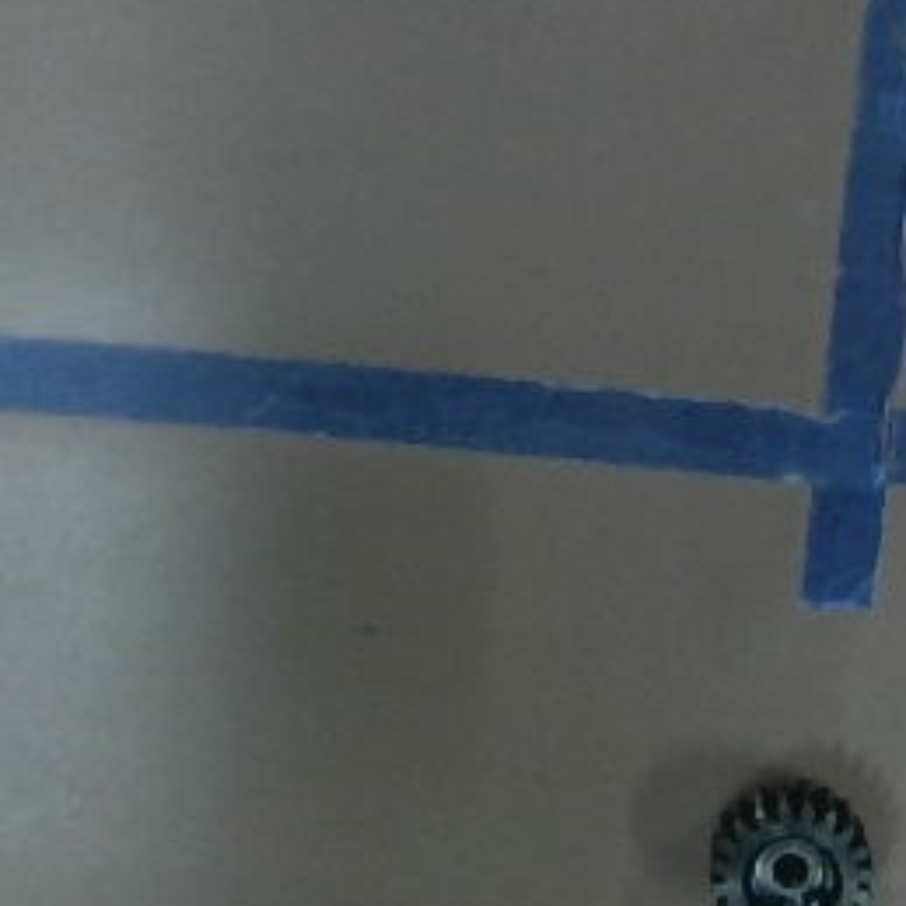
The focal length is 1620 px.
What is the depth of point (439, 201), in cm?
21.0
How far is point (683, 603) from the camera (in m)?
0.220
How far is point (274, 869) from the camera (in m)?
0.229
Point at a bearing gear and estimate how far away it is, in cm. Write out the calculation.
Position in the image: (792, 862)
Edge pixels: (711, 865), (872, 865)
Size in pixels = 872 − 711 = 161 px
Real size ≈ 2.2 cm
Depth = focal length × real size ÷ size in pixels = 1620 × 2.2 ÷ 161 = 22.1 cm
